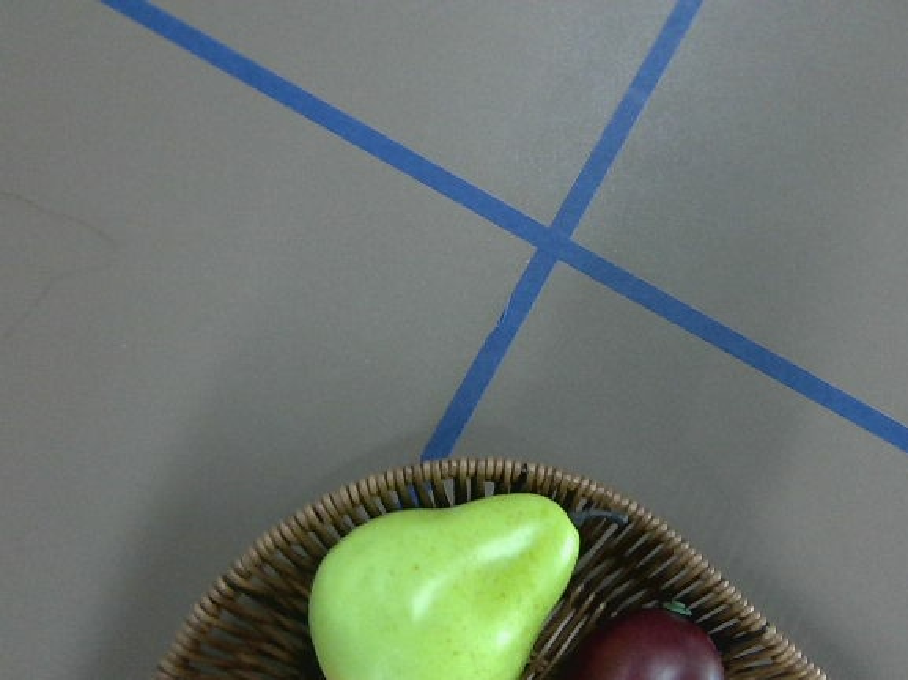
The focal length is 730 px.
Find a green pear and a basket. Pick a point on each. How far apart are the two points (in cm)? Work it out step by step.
Green pear: pixel (431, 605), depth: about 22.1 cm
Basket: pixel (243, 644), depth: about 26.2 cm
Offset in the image plane: about 7.7 cm
Depth offset = 26.2 - 22.1 = 4.1 cm
Distance = sqrt(offset in the image plane^2 + depth offset^2) = sqrt(7.7^2 + 4.1^2) = 8.7 cm
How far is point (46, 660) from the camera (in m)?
0.278
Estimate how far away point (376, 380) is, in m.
0.302
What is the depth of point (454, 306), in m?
0.309
